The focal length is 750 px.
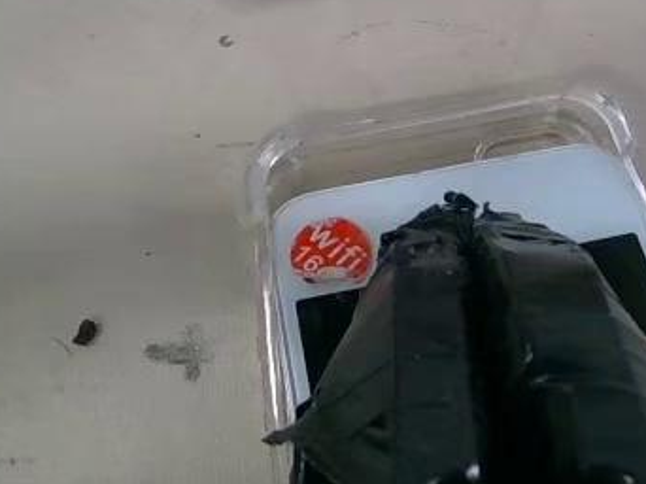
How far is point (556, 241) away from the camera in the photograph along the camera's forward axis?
3.86 inches

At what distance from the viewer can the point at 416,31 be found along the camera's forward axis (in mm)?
115

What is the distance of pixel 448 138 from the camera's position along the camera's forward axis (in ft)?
0.363

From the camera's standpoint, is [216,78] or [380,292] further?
[216,78]

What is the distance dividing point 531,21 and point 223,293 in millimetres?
63

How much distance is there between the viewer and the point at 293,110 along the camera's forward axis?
0.112 m

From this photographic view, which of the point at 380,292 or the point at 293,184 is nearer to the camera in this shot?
the point at 380,292

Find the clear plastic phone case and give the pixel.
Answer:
(444,127)

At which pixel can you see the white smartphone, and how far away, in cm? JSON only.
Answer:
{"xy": [586, 207], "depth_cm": 10.5}

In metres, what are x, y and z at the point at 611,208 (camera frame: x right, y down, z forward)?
(0.041, -0.005, 0.104)

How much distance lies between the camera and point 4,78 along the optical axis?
0.380 ft

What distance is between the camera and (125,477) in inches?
3.80

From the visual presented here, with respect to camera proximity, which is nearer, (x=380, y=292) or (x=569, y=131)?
(x=380, y=292)

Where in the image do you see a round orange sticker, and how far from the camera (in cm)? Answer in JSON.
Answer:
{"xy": [331, 248], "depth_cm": 10.3}

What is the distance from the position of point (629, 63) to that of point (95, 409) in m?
0.091

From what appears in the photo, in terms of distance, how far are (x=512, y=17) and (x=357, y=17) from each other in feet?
0.081

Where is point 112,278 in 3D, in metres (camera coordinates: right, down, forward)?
(-0.029, 0.005, 0.105)

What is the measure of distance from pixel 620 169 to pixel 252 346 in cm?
5.8

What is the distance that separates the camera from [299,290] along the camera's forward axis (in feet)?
0.332

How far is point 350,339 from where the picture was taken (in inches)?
3.02
